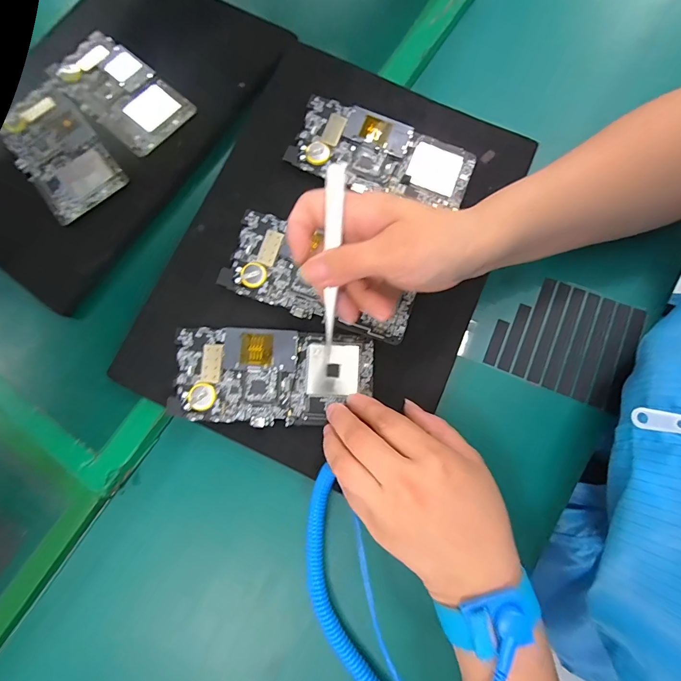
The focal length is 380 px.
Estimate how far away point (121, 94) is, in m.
0.366
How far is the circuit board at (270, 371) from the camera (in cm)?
29.6
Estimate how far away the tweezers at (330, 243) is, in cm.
24.0
